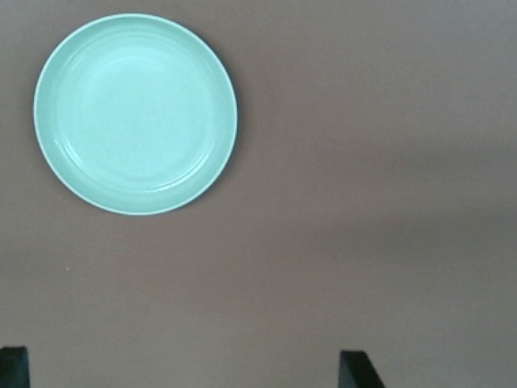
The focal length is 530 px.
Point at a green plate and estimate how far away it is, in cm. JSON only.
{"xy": [134, 113], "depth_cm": 53.4}
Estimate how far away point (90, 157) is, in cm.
54.3
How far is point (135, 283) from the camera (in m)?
0.59
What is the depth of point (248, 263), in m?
0.58
